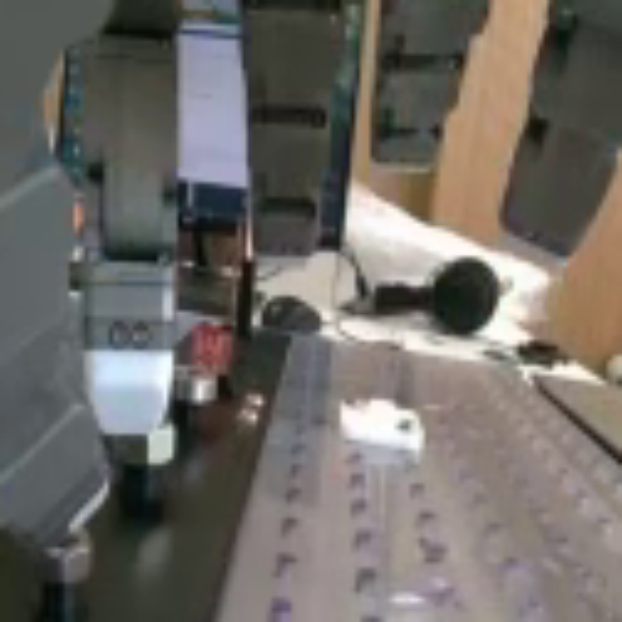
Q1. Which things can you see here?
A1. Grey mechanical parts, a marked flat surface, a small white object, a black round-headed object, dark cables and wood-coloured panels.

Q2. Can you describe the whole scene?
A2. Grey mechanical parts with metal fittings fill the left side, next to a greyish surface printed with rows of purple marks. A small white item rests on that surface, and behind it a black object with a round end lies on a white area near some cables. Wood-coloured panels with dark grey sections stand in the background.

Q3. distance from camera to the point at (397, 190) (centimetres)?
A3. 291.5 cm

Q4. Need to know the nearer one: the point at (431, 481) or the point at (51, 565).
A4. the point at (51, 565)

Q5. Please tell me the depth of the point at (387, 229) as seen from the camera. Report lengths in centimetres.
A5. 124.2 cm

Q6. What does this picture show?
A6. It shows a blurry close view of grey robot or machine parts beside a flat surface with rows of small purple marks and a small white object on it.

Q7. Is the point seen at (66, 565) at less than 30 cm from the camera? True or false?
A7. true

